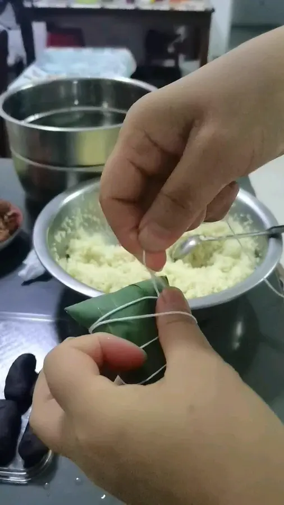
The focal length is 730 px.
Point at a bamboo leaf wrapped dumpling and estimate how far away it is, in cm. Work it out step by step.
Location: (129, 326)
Opposite edges: (108, 294), (163, 375)
Size in pixels = sqrt((163 - 108)^2 + (375 - 294)^2) = 98 px
True size: about 5.8 cm
Distance from the camera = focal length * true size / size in pixels = 730 * 5.8 / 98 = 43.2 cm
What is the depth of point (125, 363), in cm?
40.1
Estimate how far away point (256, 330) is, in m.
0.55
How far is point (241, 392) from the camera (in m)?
0.36
